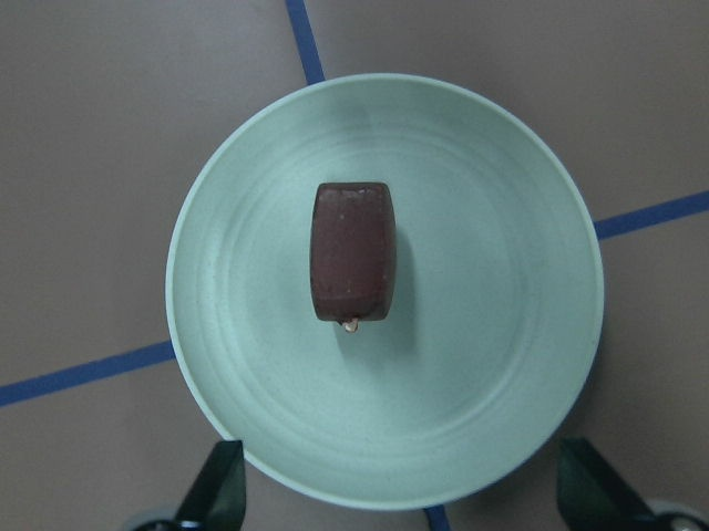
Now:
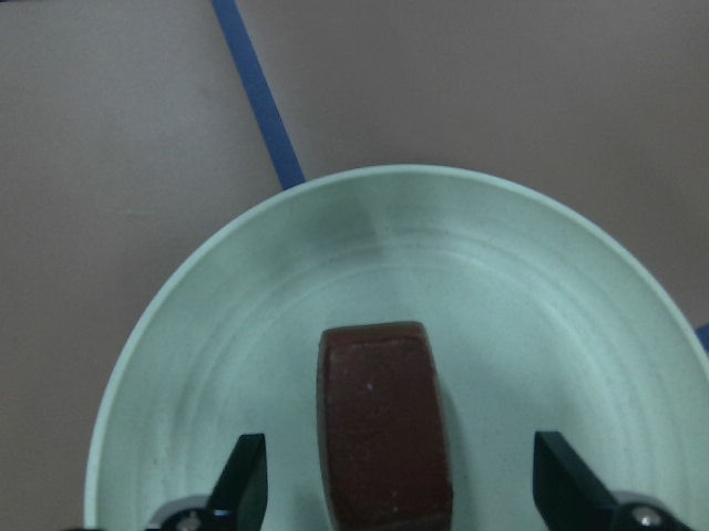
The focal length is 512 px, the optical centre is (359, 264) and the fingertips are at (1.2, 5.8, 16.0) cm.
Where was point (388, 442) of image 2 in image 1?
[349, 251]
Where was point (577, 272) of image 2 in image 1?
[516, 165]
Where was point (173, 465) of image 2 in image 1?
[220, 268]
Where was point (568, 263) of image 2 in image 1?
[510, 157]
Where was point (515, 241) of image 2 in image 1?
[473, 139]
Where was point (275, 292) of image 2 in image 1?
[296, 162]
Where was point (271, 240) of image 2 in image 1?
[294, 123]
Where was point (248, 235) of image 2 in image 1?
[278, 118]
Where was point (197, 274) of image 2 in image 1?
[242, 143]
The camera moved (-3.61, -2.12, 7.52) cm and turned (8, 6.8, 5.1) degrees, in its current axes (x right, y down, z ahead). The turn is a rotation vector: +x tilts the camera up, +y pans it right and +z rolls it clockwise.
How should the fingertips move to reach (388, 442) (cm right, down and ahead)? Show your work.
Same point in image 1: (349, 251)
Lens distortion: small
Without the rotation = (349, 251) rotated by (-8, -6.8, -5.1) degrees = (290, 327)
Parallax in y = 327 - 442 = -115 px
Pixels from centre = 327 - 264 = 63 px
Depth = (focal length * move down - pixels from centre * move ahead) / parallax = (512 * (-2.12) - 63 * 7.52) / (-115) = (-1085.44 - 473.76) / (-115) = -1559.2 / (-115) = 13.6 cm
Right of the camera = (x - centre x) * depth / focal length = (388 - 359) * 13.6 / 512 = 0.8 cm
Down from the camera = (y - centre y) * depth / focal length = (442 - 264) * 13.6 / 512 = 4.7 cm
From the fingertips = (right, down, depth) - fingertips = (0.8, 4.7, 13.6) - (1.2, 5.8, 16.0) = (-0.4, -1.1, -2.4) cm
If I closed now, would that point be between the fingertips? maybe
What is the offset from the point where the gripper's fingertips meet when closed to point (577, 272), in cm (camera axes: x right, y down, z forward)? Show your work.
Same point in image 1: (516, 165)
Lens distortion: small
Without the rotation = (516, 165) rotated by (-8, -6.8, -5.1) degrees = (444, 229)
Parallax in x = 444 - 577 = -133 px
Pixels from centre = 444 - 359 = 85 px
Depth = (focal length * move right - pixels from centre * move ahead) / parallax = (512 * (-3.61) - 85 * 7.52) / (-133) = (-1848.32 - 639.2) / (-133) = -2487.52 / (-133) = 18.7 cm
Right of the camera = (x - centre x) * depth / focal length = (577 - 359) * 18.7 / 512 = 8.0 cm
Down from the camera = (y - centre y) * depth / focal length = (272 - 264) * 18.7 / 512 = 0.3 cm
From the fingertips = (right, down, depth) - fingertips = (8.0, 0.3, 18.7) - (1.2, 5.8, 16.0) = (6.8, -5.5, 2.7) cm
If I closed now, would that point be between the fingertips? no
